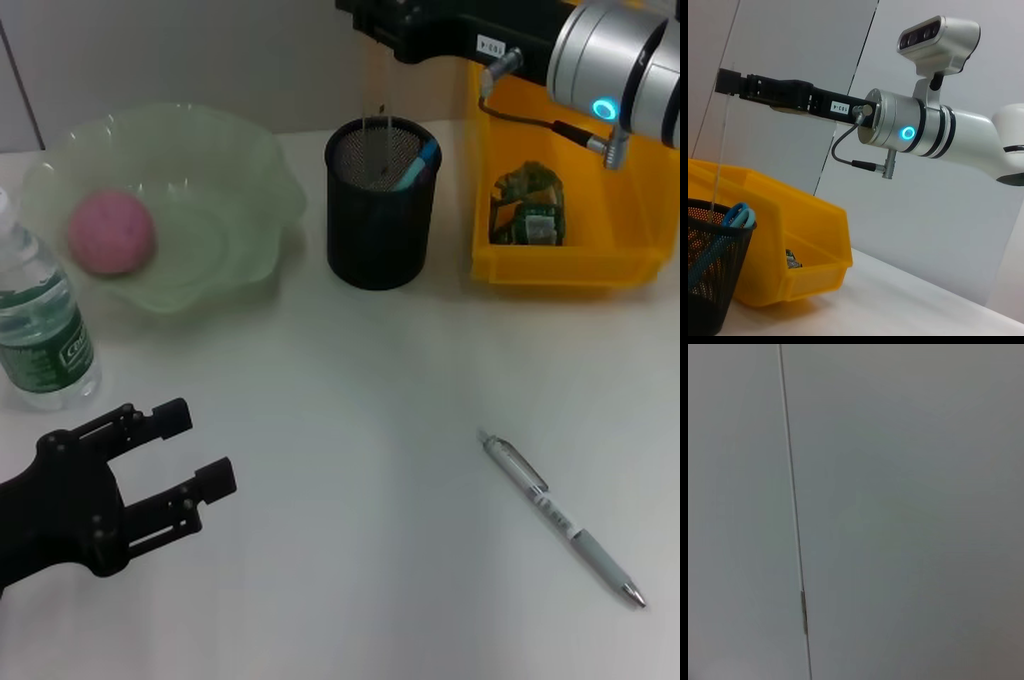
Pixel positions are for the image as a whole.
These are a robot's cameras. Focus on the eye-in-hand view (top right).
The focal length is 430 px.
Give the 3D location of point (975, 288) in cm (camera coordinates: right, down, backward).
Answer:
(22.5, 22.9, -82.9)

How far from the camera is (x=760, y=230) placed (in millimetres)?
452

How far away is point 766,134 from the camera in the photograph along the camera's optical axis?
69.2cm

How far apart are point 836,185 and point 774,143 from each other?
0.23 meters

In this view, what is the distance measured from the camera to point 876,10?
2.967 ft

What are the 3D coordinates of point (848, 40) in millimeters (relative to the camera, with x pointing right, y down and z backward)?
(-15, -249, -840)

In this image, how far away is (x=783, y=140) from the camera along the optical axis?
0.74 meters

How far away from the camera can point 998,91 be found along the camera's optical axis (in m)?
0.83

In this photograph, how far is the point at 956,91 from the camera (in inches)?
33.68

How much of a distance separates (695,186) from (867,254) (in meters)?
0.47

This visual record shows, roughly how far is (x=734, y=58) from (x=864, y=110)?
22.9 centimetres

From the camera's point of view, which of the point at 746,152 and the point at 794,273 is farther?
the point at 746,152

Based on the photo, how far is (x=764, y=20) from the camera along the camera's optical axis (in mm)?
601

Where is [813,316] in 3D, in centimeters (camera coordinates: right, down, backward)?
(-5.0, 17.5, -50.2)

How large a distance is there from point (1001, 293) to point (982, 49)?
1.65 meters

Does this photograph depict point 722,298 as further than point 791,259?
No

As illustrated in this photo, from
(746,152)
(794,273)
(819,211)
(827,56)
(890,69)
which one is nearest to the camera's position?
(794,273)

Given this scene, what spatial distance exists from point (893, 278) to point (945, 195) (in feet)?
0.65

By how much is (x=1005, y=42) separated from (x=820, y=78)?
0.36 meters

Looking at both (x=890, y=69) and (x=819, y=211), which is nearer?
(x=819, y=211)

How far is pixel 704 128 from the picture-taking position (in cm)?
56.0

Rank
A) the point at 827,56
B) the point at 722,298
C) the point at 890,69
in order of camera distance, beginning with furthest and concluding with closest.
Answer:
the point at 890,69 → the point at 827,56 → the point at 722,298

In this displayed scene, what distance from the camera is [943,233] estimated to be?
851 mm
